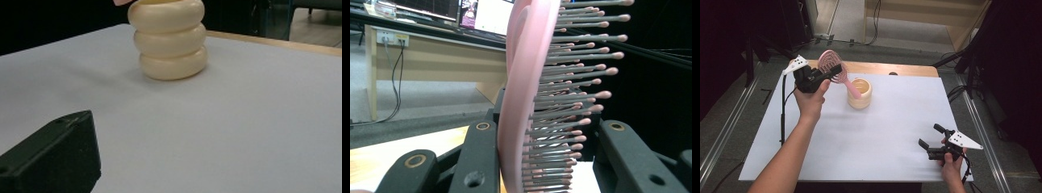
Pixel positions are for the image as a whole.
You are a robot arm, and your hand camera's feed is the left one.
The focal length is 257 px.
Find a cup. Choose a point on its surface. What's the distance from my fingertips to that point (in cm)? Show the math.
Where the fingertips would meet: at (226, 138), depth ≈ 11.2 cm
Cup: at (169, 37), depth ≈ 32.7 cm
Forward = object depth - fingertip depth = 32.7 - 11.2 = 21.5 cm
Right of the fingertips ≈ -5.6 cm
Down from the fingertips ≈ -11.7 cm
Straight-line distance = √(forward² + right² + down²) = √(21.5² + (-5.6)² + (-11.7)²) = 25.1 cm
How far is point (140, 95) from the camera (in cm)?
33.1
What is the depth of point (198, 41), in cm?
34.4
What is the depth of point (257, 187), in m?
0.188
